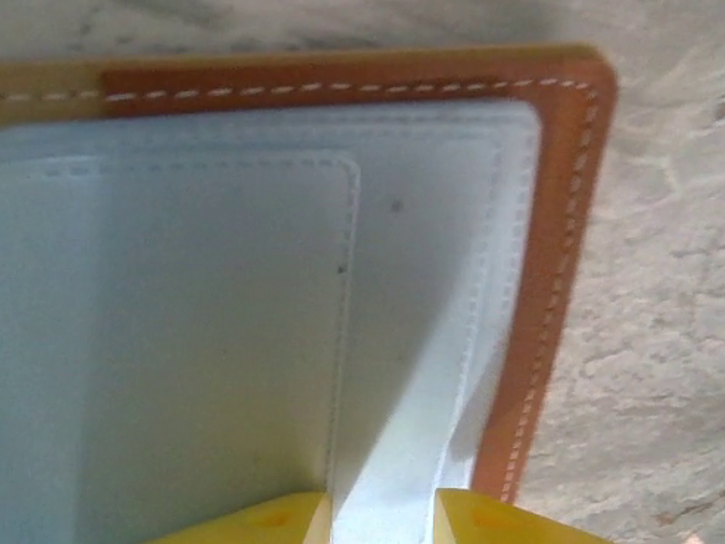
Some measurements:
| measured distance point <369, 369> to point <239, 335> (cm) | 1.9 |
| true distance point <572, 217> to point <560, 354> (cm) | 3.2 |
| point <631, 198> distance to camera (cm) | 9.5 |
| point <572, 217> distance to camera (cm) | 8.4 |
